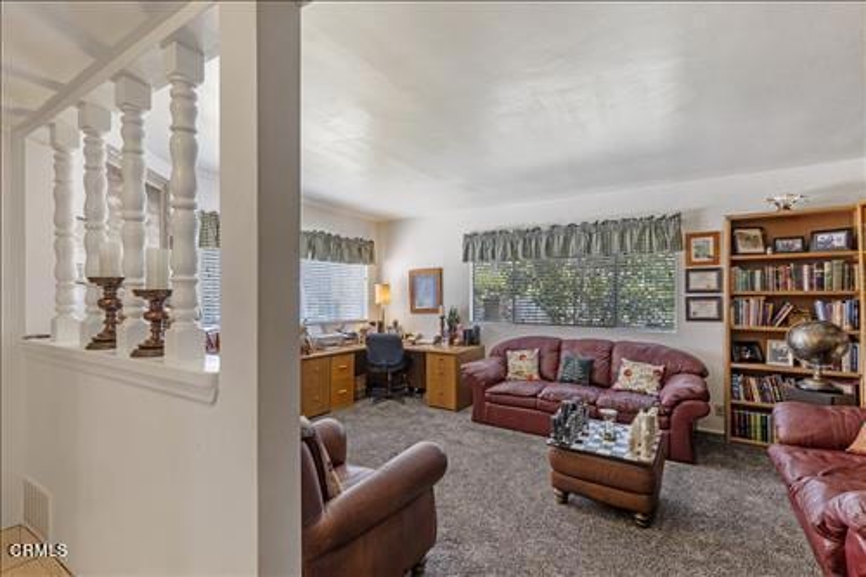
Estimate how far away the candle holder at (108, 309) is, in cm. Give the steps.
Endpoints: (105, 276), (103, 350)
True span ≈ 30.0 cm
Span in pixels = √((105 − 103)² + (350 − 276)²) = 74 px
Focal length ≈ 410 px
Distance = focal length × true span ÷ span in pixels = 410 × 30.0 ÷ 74 = 166.2 cm
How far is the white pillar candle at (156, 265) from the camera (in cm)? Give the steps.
Endpoints: (157, 247), (157, 289)
True span ≈ 14.1 cm
Span in pixels = 289 − 247 = 42 px
Distance = focal length × true span ÷ span in pixels = 410 × 14.1 ÷ 42 = 137.6 cm
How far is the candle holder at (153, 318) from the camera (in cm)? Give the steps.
Endpoints: (151, 288), (149, 357)
True span ≈ 23.7 cm
Span in pixels = √((151 − 149)² + (357 − 288)²) = 69 px
Distance = focal length × true span ÷ span in pixels = 410 × 23.7 ÷ 69 = 140.8 cm
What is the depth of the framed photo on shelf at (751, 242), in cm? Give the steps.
Endpoints: (732, 241), (765, 241)
True span ≈ 30.2 cm
Span in pixels = 765 − 732 = 33 px
Distance = focal length × true span ÷ span in pixels = 410 × 30.2 ÷ 33 = 375.2 cm
